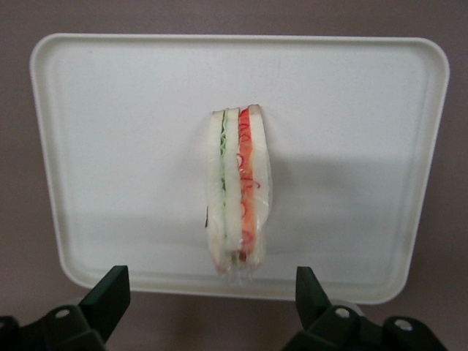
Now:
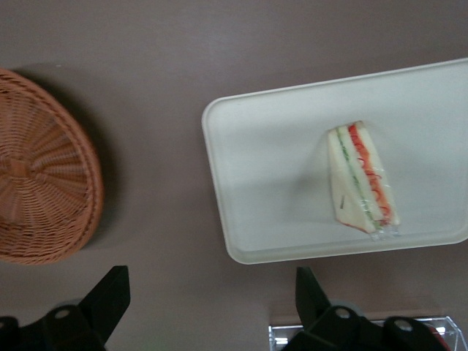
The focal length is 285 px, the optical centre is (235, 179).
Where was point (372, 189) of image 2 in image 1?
[241, 201]
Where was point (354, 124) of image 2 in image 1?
[248, 108]
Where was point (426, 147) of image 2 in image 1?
[348, 160]
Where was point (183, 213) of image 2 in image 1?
[4, 201]
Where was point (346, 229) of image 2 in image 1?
hidden
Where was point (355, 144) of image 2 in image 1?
[241, 135]
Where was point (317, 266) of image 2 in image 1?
[190, 306]
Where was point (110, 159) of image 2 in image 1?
out of view
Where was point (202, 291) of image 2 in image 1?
[29, 318]
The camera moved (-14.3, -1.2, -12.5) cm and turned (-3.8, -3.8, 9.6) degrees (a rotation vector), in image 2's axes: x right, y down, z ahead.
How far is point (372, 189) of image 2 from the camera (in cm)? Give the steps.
Match in image 1: (241, 201)
Lens distortion: small
Without the rotation = (241, 201) rotated by (3.8, 3.8, -9.6) degrees = (262, 179)
Parallax in x = 262 - 372 = -110 px
Pixels from centre = 262 - 235 = 27 px
Depth = (focal length × move right - pixels from centre × move ahead) / parallax = (285 × (-14.3) - 27 × (-12.5)) / (-110) = (-4075.5 - (-337.5)) / (-110) = -3738 / (-110) = 34.0 cm
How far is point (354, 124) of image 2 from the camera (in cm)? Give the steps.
Match in image 1: (248, 108)
Lens distortion: small
Without the rotation = (248, 108) rotated by (3.8, 3.8, -9.6) degrees = (253, 85)
Parallax in x = 253 - 354 = -101 px
Pixels from centre = 253 - 235 = 18 px
Depth = (focal length × move right - pixels from centre × move ahead) / parallax = (285 × (-14.3) - 18 × (-12.5)) / (-101) = (-4075.5 - (-225)) / (-101) = -3850.5 / (-101) = 38.1 cm
